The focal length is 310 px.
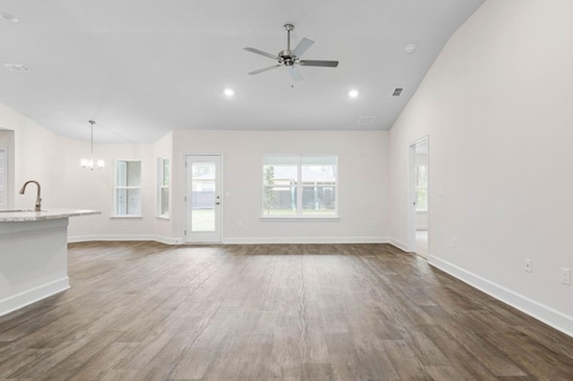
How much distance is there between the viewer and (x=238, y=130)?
23.2 feet

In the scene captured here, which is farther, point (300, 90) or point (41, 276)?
point (300, 90)

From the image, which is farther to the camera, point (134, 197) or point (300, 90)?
point (134, 197)

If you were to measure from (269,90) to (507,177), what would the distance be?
393 centimetres

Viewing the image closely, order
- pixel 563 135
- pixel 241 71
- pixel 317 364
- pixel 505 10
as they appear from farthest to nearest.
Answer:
1. pixel 241 71
2. pixel 505 10
3. pixel 563 135
4. pixel 317 364

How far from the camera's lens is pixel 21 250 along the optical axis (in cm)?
320

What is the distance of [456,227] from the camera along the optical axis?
408 centimetres

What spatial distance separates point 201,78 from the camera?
5205mm

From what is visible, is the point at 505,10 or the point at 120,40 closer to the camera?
the point at 505,10

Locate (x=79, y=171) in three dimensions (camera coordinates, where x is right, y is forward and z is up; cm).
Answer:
(-498, 770, 46)

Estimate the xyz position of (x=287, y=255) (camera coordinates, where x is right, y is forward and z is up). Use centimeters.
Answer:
(2, 561, -119)

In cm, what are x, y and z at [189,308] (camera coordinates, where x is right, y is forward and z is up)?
(-95, 305, -116)

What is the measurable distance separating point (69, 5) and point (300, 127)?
4.35 metres

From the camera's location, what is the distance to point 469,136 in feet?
12.4

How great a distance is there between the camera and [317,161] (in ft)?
23.5

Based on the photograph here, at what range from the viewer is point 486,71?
347cm

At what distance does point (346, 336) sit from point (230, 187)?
5.14 meters

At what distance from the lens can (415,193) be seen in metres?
5.82

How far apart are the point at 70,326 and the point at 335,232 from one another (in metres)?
5.24

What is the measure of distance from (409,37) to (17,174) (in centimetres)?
766

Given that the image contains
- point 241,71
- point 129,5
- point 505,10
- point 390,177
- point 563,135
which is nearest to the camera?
point 563,135

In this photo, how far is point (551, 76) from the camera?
2581mm

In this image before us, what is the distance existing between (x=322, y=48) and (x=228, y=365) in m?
4.07
